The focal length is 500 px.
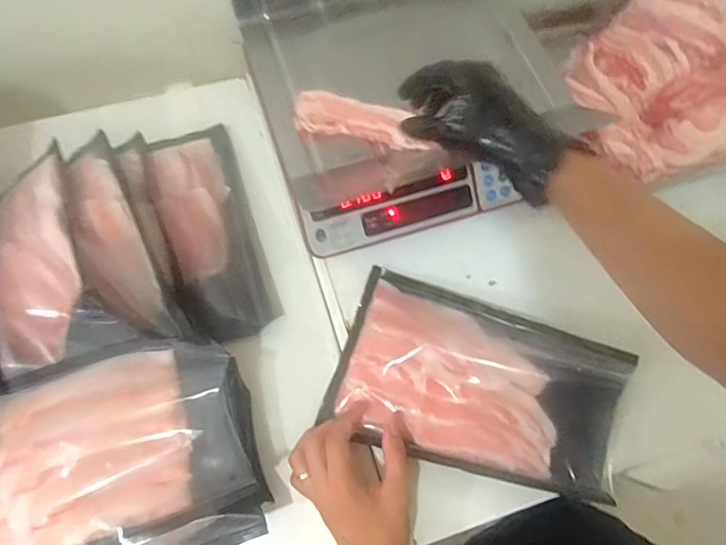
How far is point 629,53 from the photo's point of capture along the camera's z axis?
0.705 meters

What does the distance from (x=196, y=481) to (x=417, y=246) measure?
34.8 centimetres

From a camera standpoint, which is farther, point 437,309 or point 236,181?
point 236,181

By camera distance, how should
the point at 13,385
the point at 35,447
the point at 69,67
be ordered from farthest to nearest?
the point at 69,67
the point at 13,385
the point at 35,447

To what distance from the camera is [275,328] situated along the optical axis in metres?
0.580

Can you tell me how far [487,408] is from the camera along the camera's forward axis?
1.701 feet

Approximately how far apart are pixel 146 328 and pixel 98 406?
80mm

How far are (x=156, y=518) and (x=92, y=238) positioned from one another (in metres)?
0.284

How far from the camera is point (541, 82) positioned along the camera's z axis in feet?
1.975

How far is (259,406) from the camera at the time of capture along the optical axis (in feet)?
1.773

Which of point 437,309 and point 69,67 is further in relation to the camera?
point 69,67

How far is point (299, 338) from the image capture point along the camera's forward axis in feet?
1.887

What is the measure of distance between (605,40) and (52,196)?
74.8cm

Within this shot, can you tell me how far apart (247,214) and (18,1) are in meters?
0.462

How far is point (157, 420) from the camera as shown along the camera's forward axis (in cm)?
45.6

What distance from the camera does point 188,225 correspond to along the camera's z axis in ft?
1.948

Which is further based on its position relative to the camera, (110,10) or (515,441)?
(110,10)

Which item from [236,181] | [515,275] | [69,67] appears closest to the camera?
[515,275]

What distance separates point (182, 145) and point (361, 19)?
0.930 ft

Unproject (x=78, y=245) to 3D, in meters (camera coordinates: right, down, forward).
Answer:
(-0.290, -0.027, 0.511)

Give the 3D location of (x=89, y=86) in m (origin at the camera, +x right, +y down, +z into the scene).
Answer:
(-0.431, -0.294, 0.792)

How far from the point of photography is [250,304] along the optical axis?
55.8cm

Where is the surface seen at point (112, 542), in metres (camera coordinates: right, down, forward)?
(-0.211, 0.228, 0.423)
